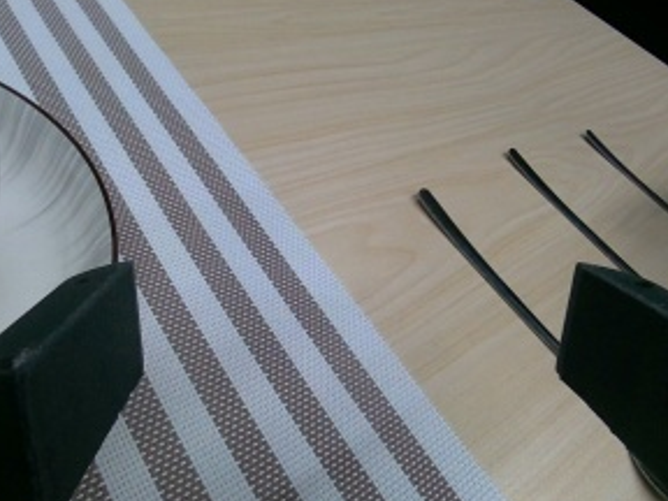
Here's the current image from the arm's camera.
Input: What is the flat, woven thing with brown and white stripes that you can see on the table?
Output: It is a striped placemat or table runner.
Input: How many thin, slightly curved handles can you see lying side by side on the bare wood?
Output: Three handles.
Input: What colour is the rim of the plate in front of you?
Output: The plate's rim is dark brown.
Input: What's the distance to the white plate @ x=63, y=253 from the camera position, in mm? Just the number.
Output: 155
